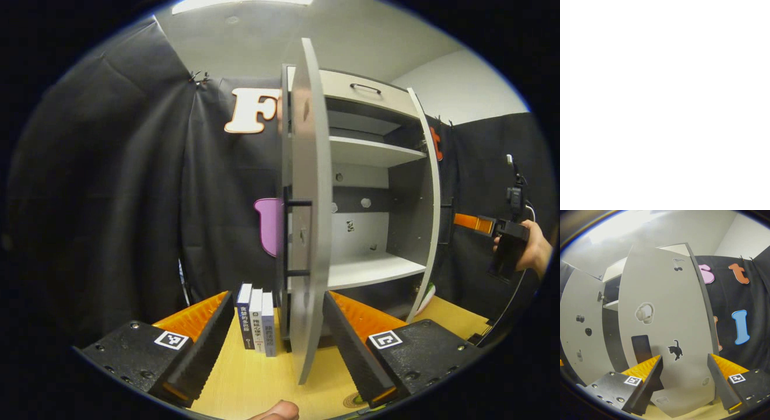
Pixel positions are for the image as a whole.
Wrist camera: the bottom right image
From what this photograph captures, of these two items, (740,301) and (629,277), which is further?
(740,301)

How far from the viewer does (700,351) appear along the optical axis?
245 millimetres

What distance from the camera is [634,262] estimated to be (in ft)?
0.708

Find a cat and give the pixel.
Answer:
(675, 350)

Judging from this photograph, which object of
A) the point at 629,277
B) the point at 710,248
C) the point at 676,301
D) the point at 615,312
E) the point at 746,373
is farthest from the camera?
the point at 710,248

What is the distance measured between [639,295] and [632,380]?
0.186m

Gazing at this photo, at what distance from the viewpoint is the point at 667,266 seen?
0.263 metres

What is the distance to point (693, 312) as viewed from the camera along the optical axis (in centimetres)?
26.6

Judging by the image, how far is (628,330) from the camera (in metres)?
0.181

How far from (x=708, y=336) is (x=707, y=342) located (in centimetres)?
2.2

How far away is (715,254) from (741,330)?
7.404 ft

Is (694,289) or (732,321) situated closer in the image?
(694,289)

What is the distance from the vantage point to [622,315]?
0.181 meters

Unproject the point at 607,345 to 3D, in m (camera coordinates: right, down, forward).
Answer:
(-0.307, 0.170, 0.395)

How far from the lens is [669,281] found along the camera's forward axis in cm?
25.2

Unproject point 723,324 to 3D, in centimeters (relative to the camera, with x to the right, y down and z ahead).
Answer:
(44.8, 8.0, 60.9)

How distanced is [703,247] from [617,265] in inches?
87.80

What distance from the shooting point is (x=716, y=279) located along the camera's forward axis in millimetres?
647
